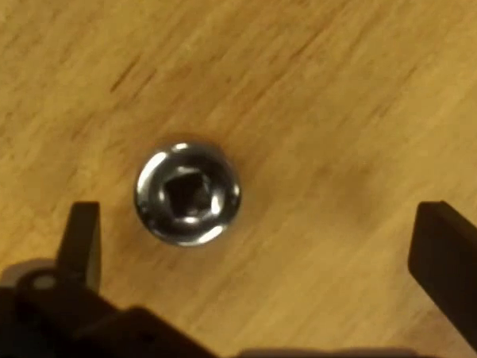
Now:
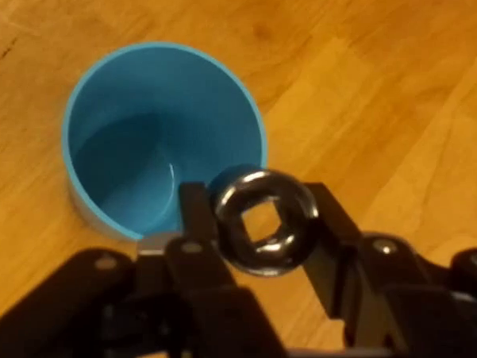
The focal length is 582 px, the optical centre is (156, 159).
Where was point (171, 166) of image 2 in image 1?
out of view
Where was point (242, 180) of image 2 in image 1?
moved
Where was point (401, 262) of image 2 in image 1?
on the gripper
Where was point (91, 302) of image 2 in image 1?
on the gripper
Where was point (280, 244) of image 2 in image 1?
moved
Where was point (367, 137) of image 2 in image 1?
out of view
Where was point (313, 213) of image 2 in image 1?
on the gripper
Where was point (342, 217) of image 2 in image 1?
on the gripper
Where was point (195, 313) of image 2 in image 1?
on the gripper
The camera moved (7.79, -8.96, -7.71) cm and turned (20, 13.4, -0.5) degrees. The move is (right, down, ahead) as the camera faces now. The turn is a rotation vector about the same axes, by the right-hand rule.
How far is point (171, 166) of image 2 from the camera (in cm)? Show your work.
Match in image 1: out of view, so can't triangulate
Estimated depth ≈ 28.3 cm
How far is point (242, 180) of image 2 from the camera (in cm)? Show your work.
Match in image 1: it moved, so can't triangulate
Estimated depth ≈ 15.6 cm
